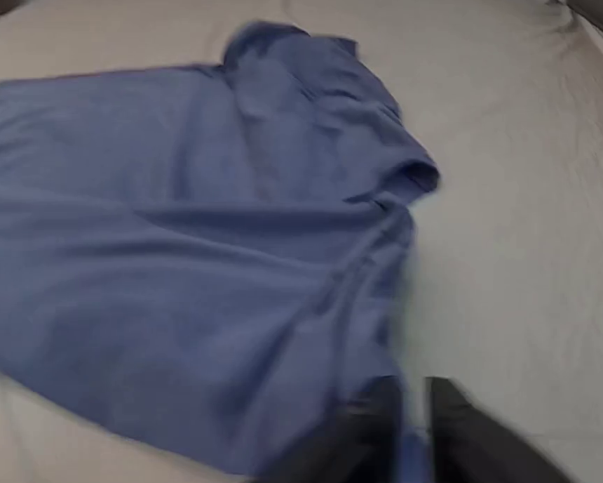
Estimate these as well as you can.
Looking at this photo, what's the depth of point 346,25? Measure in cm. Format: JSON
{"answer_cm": 55.6}

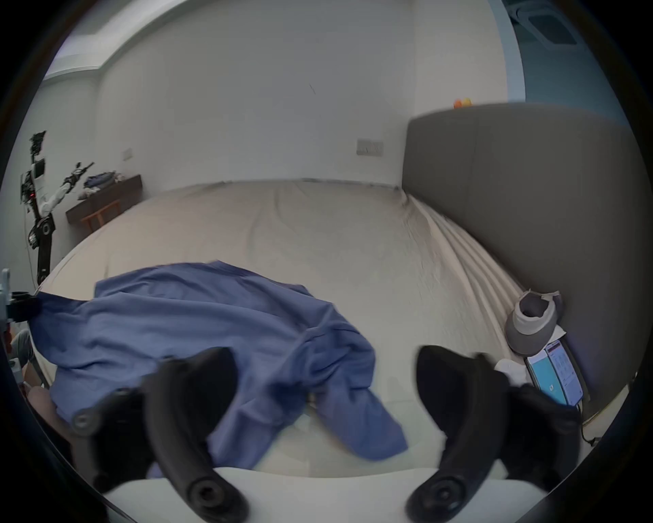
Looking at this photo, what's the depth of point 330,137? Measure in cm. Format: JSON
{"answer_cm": 107.6}

